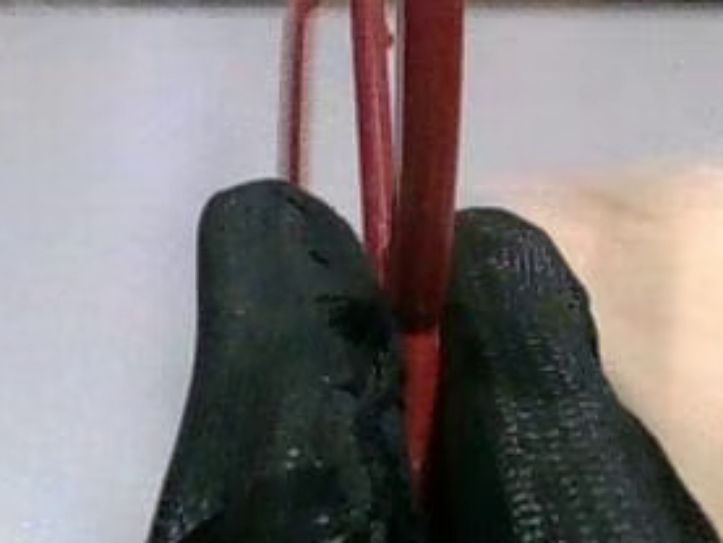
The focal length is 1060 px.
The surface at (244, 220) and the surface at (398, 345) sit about 0.016 m from each other.
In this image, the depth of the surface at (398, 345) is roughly 0.077 m.
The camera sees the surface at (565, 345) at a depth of 0.073 m.
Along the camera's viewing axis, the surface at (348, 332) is 0.071 m out.
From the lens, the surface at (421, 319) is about 0.079 m away.
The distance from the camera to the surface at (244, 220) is 0.083 m.
